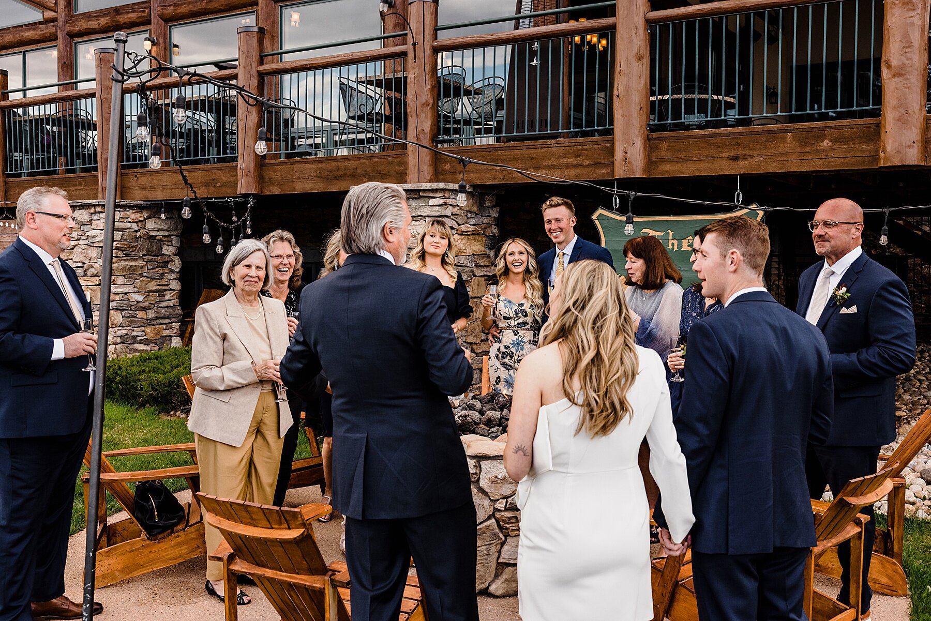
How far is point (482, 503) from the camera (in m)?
3.955
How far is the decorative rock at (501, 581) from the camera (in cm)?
401.2
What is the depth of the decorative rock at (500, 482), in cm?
393.9
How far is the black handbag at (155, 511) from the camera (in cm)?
422.3
